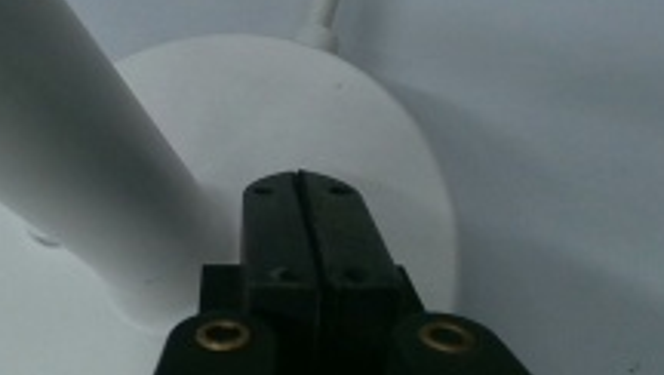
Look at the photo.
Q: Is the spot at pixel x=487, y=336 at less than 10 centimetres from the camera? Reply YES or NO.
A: YES
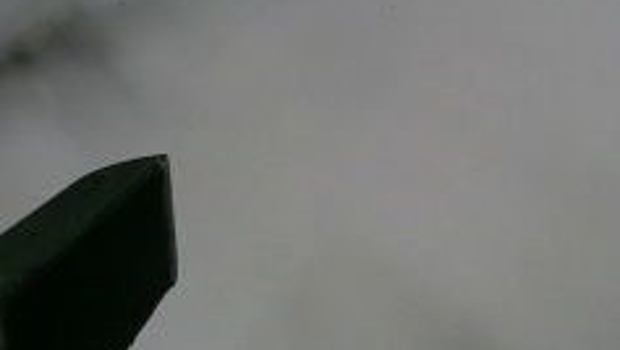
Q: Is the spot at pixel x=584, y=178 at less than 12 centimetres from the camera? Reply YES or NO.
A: NO
